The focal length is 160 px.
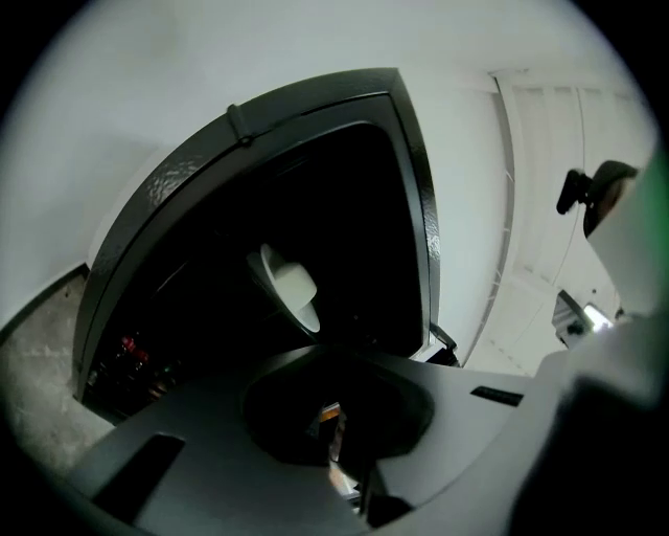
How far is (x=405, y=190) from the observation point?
0.320ft

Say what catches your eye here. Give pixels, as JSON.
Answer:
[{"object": "white round plate", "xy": [291, 286]}]

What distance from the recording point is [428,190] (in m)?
0.10

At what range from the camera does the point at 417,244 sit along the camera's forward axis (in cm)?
12.6

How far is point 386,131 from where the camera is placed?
7.4cm

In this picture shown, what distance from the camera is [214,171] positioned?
61mm

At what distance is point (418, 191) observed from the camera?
10.0cm

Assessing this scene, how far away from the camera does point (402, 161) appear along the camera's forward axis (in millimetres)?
86
